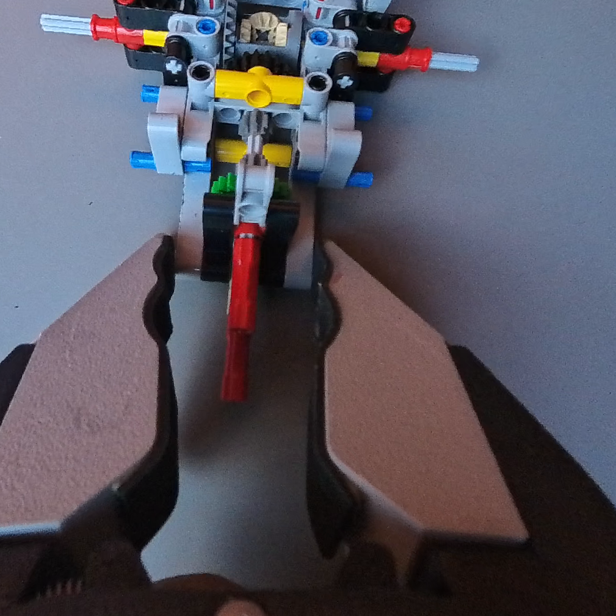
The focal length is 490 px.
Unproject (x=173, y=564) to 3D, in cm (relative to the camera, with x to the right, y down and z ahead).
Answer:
(-3.8, 7.0, 13.3)

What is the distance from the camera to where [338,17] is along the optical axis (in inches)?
5.58

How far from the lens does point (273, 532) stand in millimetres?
139

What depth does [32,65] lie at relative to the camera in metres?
0.152

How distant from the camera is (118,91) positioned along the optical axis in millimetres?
155

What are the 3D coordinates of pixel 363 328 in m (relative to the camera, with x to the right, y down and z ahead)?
(0.010, 0.004, 0.100)

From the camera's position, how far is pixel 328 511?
0.076 m

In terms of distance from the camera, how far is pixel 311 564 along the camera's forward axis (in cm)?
13.9

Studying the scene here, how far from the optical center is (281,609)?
53 mm

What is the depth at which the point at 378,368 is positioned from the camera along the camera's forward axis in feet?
0.297

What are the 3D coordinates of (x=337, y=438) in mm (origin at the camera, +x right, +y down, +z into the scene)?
(4, 20, 77)

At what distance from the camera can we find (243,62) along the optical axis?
139 mm
